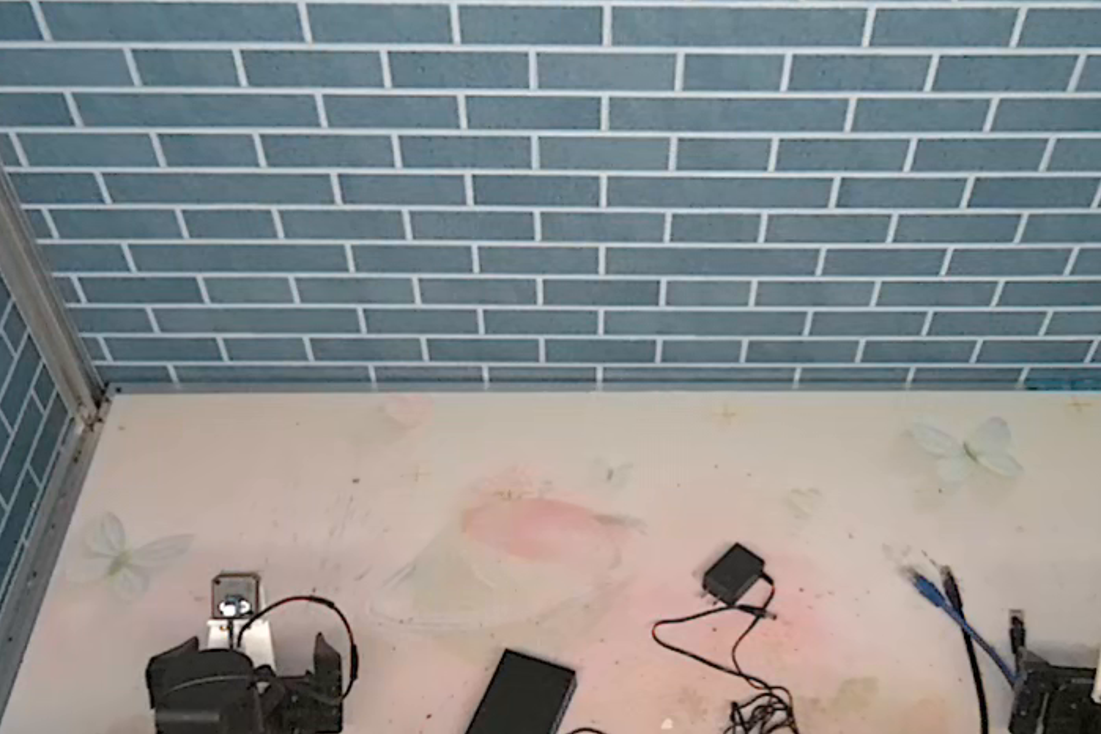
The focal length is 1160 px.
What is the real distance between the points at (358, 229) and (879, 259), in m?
0.513
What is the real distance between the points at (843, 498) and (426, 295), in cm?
47.2
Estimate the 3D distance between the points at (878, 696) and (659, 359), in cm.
44.6
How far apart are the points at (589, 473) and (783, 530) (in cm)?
20.2
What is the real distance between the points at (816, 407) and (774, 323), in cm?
10.4
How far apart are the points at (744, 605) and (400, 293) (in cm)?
47.3
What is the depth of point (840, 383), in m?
1.278
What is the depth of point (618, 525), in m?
1.134
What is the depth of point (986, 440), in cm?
121.6
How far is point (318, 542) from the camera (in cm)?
111.6
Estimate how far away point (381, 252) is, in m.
1.145
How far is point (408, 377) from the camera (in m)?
1.281
